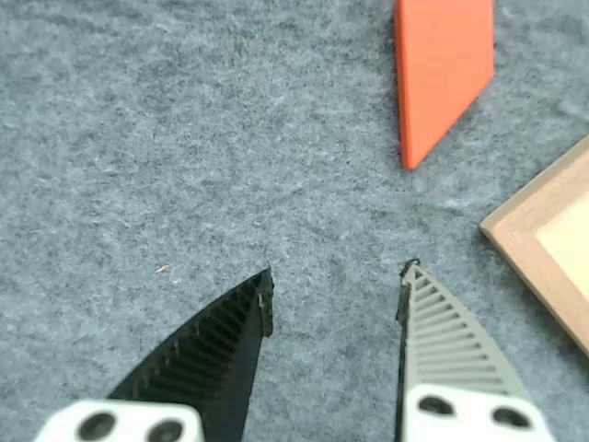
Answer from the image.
[INFO] point (385, 289) z-depth: 5.5 inches
[INFO] point (249, 317) z distance from camera: 4.3 inches
[INFO] range to point (475, 235): 5.3 inches
[INFO] depth to point (198, 348): 3.8 inches
[INFO] point (303, 231) camera range: 5.4 inches
[INFO] camera range to point (60, 211): 5.5 inches
[INFO] straight-line distance point (60, 211) to point (303, 231): 3.2 inches
